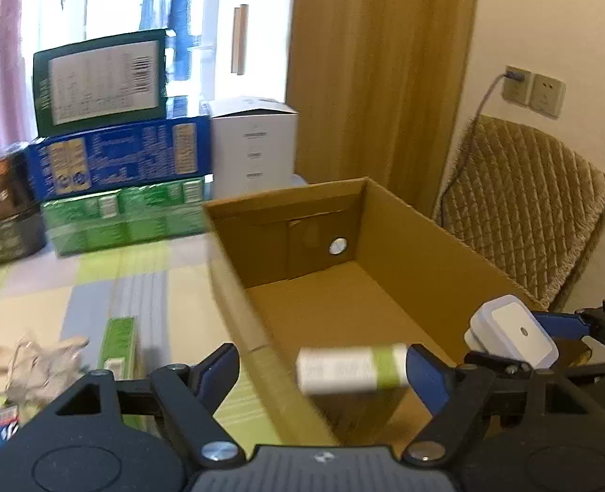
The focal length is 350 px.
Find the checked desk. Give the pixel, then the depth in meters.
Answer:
(71, 294), 0.408 meters

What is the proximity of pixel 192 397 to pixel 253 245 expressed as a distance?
1.110 feet

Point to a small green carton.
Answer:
(115, 350)

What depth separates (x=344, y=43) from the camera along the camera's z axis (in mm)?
658

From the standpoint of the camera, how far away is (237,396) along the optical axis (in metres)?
0.314

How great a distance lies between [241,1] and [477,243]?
961 millimetres

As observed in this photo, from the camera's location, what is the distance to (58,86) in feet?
1.153

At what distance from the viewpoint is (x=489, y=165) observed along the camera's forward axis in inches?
29.04

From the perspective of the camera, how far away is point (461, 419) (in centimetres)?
6.6

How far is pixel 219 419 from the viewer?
29.0cm

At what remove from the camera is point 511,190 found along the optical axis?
27.17 inches

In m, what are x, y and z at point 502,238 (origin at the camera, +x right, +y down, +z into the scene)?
(0.456, -0.022, 0.720)

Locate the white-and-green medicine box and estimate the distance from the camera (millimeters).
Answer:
[352,369], 198 millimeters

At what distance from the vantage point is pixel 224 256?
0.287 metres

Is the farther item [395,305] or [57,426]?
[395,305]

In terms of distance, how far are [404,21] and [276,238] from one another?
621 mm

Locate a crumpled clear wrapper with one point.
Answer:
(41, 369)

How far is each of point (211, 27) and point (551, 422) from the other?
1.598 m

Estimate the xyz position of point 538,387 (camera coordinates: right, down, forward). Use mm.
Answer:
(63, 37, 73)

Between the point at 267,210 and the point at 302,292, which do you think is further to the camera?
the point at 302,292

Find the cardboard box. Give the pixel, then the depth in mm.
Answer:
(430, 265), 367 mm
